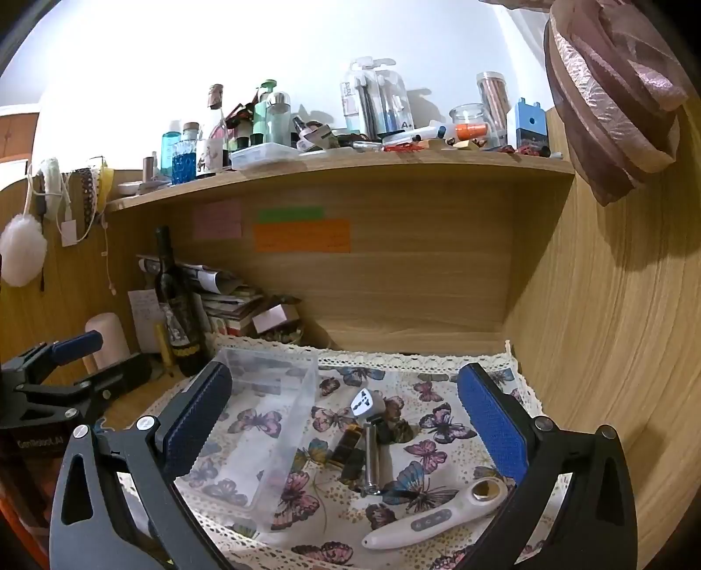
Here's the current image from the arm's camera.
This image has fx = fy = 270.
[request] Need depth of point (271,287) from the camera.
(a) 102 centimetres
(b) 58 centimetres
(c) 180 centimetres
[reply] b
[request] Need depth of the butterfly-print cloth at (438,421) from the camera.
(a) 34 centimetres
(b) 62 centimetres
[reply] a
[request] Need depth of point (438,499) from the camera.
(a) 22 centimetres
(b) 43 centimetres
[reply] a
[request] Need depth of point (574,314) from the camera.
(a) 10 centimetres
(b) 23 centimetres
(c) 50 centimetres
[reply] b
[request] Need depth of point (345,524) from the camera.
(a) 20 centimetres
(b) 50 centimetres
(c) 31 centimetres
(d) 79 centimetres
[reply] a
